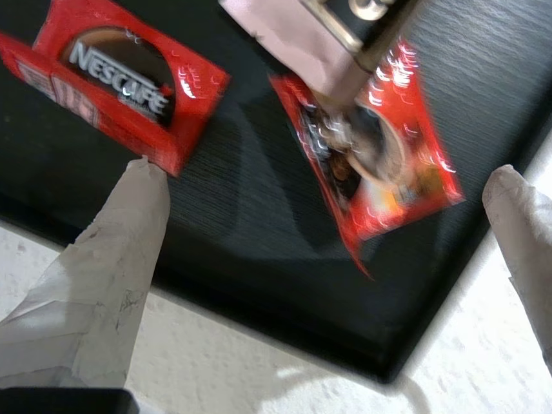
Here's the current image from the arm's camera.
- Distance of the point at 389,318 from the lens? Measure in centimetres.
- 16.6 centimetres
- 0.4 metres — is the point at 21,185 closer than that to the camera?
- yes
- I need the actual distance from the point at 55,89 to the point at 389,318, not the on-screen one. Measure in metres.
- 0.146 metres
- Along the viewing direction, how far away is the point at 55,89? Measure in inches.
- 5.4 inches
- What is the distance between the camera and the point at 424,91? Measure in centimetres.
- 14.5 centimetres
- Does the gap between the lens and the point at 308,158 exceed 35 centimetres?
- no
